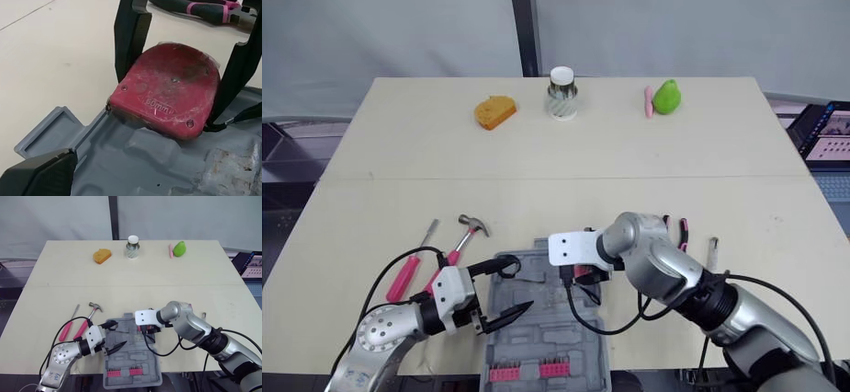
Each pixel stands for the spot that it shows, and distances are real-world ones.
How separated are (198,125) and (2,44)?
0.783 feet

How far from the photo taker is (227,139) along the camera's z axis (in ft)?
0.668

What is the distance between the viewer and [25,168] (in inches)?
3.01

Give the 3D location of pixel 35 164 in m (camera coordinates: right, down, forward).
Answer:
(-0.023, 0.016, 0.081)

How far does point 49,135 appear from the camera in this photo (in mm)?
193

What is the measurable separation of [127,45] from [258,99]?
0.095 m

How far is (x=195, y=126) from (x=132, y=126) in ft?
0.135

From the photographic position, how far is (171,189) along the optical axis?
6.87 inches

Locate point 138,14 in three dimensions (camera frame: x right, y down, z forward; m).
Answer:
(0.005, -0.050, 0.207)

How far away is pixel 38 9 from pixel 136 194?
311 millimetres

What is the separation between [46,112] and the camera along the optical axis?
0.248 metres

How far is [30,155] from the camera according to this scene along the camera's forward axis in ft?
0.593

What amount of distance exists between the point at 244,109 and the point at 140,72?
7.6cm

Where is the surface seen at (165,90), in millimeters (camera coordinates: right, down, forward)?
(21, -4, 203)

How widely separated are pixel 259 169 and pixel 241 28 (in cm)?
20.7

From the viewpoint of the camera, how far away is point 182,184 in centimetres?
17.6

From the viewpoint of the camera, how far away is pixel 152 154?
0.620 ft

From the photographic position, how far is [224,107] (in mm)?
200
